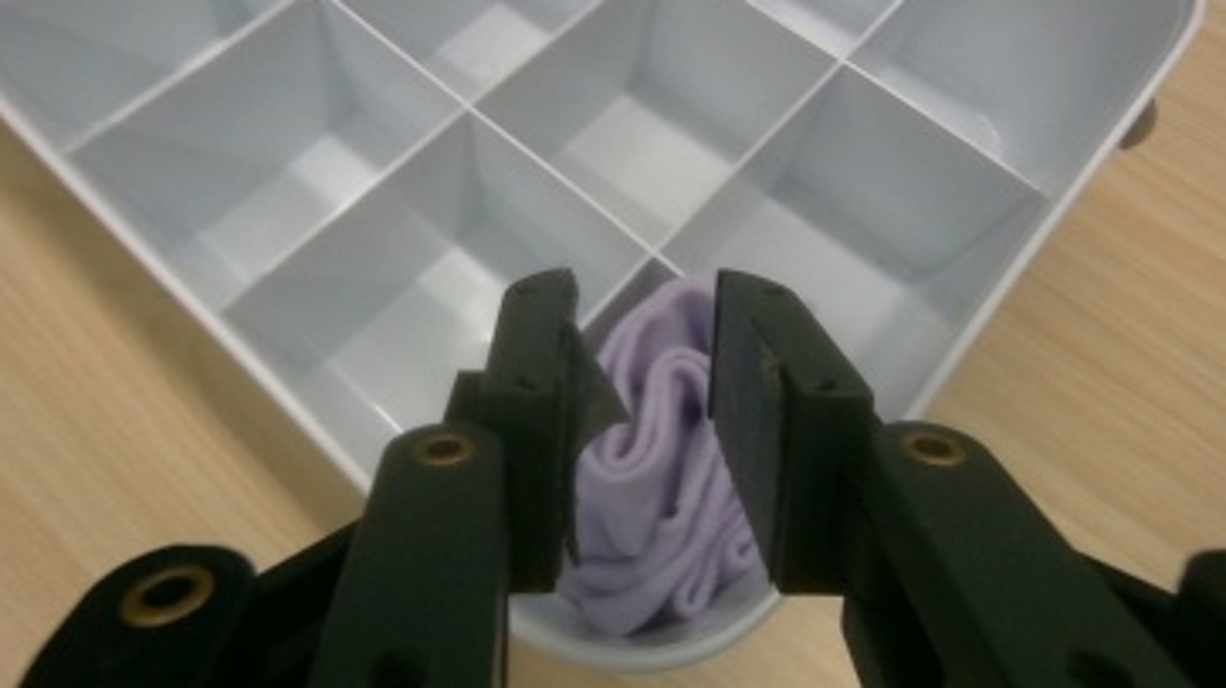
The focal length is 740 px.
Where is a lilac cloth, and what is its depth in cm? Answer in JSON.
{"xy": [662, 530], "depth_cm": 13.7}
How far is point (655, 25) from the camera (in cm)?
23.3
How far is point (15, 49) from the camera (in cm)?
21.1
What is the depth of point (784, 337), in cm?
8.2
